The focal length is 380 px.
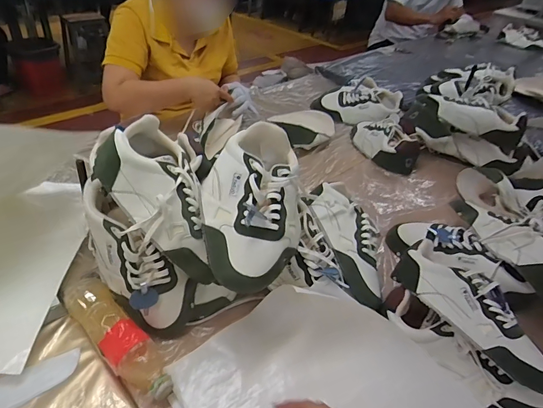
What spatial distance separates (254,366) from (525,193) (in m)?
0.73

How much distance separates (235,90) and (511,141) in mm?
730

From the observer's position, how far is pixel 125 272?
516 millimetres

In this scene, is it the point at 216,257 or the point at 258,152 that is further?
the point at 258,152

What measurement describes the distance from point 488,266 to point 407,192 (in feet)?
0.99

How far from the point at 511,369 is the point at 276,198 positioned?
385 millimetres

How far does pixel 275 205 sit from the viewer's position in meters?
0.52

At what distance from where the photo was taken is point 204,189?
0.54 m

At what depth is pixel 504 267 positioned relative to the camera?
0.65m

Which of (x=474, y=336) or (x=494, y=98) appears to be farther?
(x=494, y=98)

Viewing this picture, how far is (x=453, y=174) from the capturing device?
925 mm

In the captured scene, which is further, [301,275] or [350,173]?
[350,173]

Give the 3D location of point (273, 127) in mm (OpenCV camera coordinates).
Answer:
(2, -116, 573)

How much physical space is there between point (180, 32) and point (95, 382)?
871 millimetres

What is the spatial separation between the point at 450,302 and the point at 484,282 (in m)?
0.07

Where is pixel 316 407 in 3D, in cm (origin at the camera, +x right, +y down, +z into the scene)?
(4.6, 21.0, 38.9)

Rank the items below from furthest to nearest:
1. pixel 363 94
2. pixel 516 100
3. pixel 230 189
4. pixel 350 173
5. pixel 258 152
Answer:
pixel 516 100, pixel 363 94, pixel 350 173, pixel 258 152, pixel 230 189

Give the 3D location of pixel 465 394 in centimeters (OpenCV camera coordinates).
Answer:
(26.2, 25.7, 52.0)

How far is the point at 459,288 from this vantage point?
0.56 metres

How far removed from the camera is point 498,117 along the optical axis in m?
0.96

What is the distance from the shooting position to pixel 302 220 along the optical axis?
590 mm

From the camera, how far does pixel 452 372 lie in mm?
536

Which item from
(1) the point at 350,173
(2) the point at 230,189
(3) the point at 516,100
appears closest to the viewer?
(2) the point at 230,189
